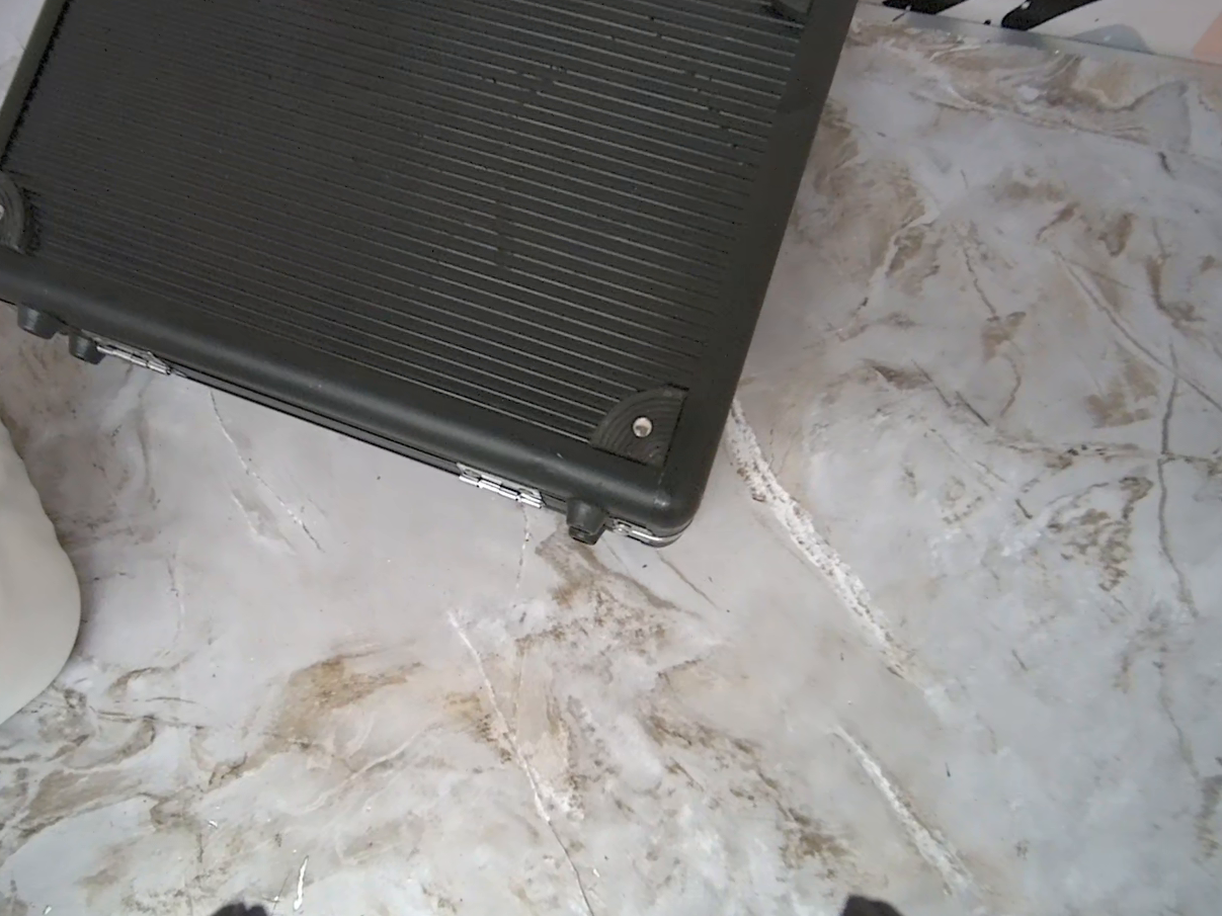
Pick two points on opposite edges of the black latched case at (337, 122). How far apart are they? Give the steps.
Real size ≈ 28.8 cm
Edges: (34, 28), (774, 259)
Apparent size = √((774 - 34)² + (259 - 28)²) = 775 px
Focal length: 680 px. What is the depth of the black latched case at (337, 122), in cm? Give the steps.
Depth = focal length × real size / apparent size = 680 × 28.8 / 775 = 25.3 cm
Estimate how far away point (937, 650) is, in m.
0.26
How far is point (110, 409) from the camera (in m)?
0.31
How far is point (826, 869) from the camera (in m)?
0.26
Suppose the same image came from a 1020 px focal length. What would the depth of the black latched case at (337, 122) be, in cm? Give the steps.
Depth = focal length × real size / apparent size = 1020 × 28.8 / 775 = 37.9 cm
